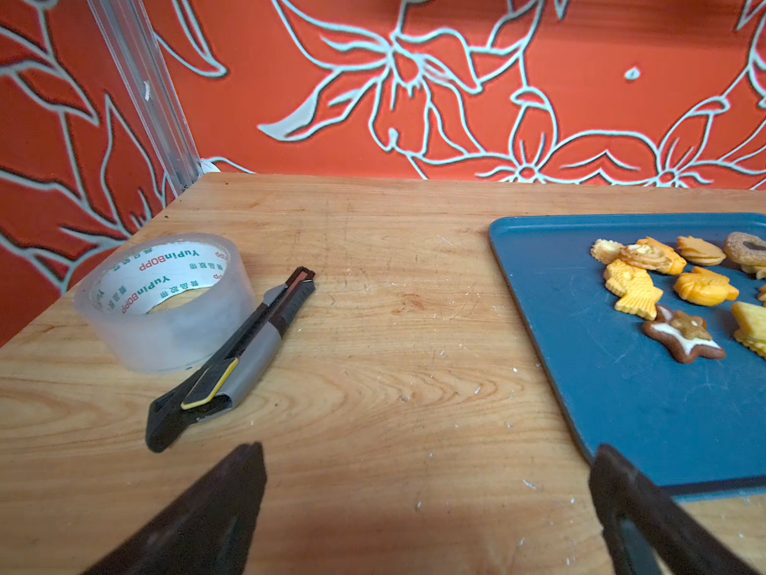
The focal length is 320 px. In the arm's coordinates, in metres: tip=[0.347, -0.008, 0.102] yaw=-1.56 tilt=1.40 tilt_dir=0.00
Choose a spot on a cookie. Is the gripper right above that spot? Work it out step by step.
Cookie: at (679, 330)
Going straight down, the gripper lands at: (422, 559)
Gap right in the image ≈ 0.189 m
Gap up in the image ≈ 0.123 m
Image right, in the arm's axes = (cos(yaw), sin(yaw)) = (cos(-1.56), sin(-1.56)) = (0.011, -1.000)
Image up, in the arm's axes = (-sin(yaw), cos(yaw)) = (1.000, 0.011)
Move = gap right × image right + gap up × image up = 0.189 × (0.011, -1.000) + 0.123 × (1.000, 0.011) = (0.125, -0.188) m
New position = tip + move = (0.347, -0.008) + (0.125, -0.188) = (0.472, -0.196) m
Length of the move = √(0.125² + (-0.188)²) = 0.226 m
Lined up (within 0.02 m)? 0.226 ≥ 0.02, so no
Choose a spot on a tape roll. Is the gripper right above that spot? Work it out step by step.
Tape roll: at (159, 342)
Going straight down, the gripper lands at: (422, 559)
Gap right in the image ≈ -0.163 m
Gap up in the image ≈ 0.091 m
Image right, in the arm's axes = (cos(yaw), sin(yaw)) = (cos(-1.56), sin(-1.56)) = (0.011, -1.000)
Image up, in the arm's axes = (-sin(yaw), cos(yaw)) = (1.000, 0.011)
Move = gap right × image right + gap up × image up = -0.163 × (0.011, -1.000) + 0.091 × (1.000, 0.011) = (0.089, 0.164) m
New position = tip + move = (0.347, -0.008) + (0.089, 0.164) = (0.436, 0.156) m
Length of the move = √(0.089² + 0.164²) = 0.187 m
Lined up (within 0.02 m)? 0.187 ≥ 0.02, so no
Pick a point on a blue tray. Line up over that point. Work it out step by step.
Blue tray: at (737, 424)
Going straight down, the gripper lands at: (422, 559)
Gap right in the image ≈ 0.196 m
Gap up in the image ≈ 0.063 m
Image right, in the arm's axes = (cos(yaw), sin(yaw)) = (cos(-1.56), sin(-1.56)) = (0.011, -1.000)
Image up, in the arm's axes = (-sin(yaw), cos(yaw)) = (1.000, 0.011)
Move = gap right × image right + gap up × image up = 0.196 × (0.011, -1.000) + 0.063 × (1.000, 0.011) = (0.065, -0.195) m
New position = tip + move = (0.347, -0.008) + (0.065, -0.195) = (0.412, -0.203) m
Length of the move = √(0.065² + (-0.195)²) = 0.206 m
Lined up before the move (within 0.02 m)? 0.206 ≥ 0.02, so no
